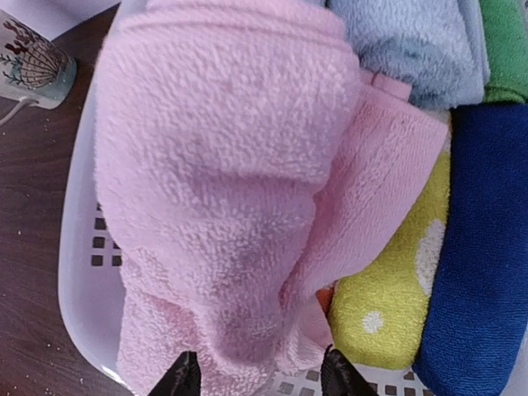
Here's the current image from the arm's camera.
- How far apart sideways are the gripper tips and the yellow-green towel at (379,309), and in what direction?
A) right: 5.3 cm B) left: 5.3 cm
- A)
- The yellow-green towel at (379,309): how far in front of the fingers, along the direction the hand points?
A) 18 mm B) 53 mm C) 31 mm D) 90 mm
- C)
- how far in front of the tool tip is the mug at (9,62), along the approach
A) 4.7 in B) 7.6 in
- B)
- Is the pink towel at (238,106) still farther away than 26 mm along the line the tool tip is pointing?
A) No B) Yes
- A)
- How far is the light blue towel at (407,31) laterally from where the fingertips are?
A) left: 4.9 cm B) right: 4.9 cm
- B)
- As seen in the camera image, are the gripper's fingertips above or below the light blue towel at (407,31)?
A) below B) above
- A)
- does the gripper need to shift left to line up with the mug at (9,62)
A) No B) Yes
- B)
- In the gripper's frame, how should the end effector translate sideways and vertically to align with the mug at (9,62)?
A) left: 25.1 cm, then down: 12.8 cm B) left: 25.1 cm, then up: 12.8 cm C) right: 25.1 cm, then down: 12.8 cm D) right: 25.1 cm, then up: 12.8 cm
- B)
